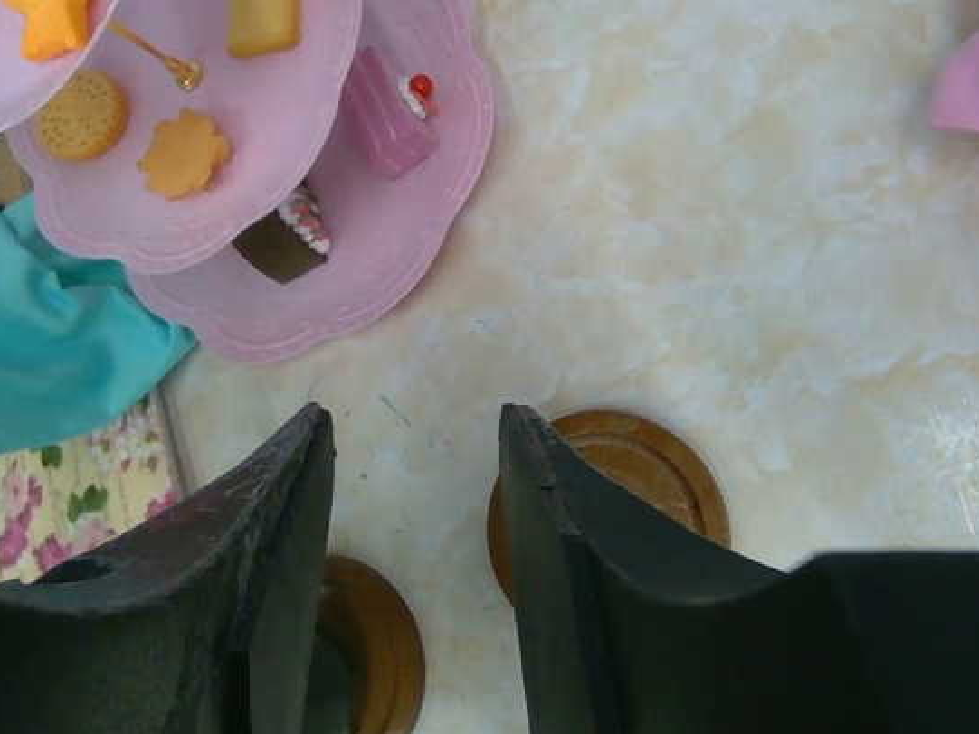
<question>Which side of centre would the orange cookie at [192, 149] appear on in a copy of this photo wrongly mirrored left-to-right twice, right or left?
(A) left
(B) right</question>
<answer>(A) left</answer>
<question>In a 1x2 grid whose cells are indexed by increasing x, which cell contains the orange cookie, column 0 or column 1?
(A) column 0
(B) column 1</question>
<answer>(A) column 0</answer>
